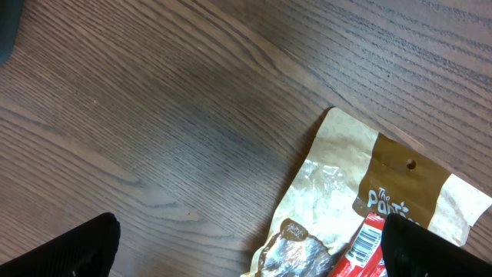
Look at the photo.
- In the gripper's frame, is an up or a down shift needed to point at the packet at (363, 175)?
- Shift down.
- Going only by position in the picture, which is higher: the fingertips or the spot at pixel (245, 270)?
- In the picture, the fingertips appear higher than the spot at pixel (245, 270).
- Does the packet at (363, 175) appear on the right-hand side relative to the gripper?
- Yes
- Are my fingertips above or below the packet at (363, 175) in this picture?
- The fingertips appear below the packet at (363, 175) in the picture.
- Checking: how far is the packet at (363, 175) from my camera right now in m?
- I'd say 0.187m.
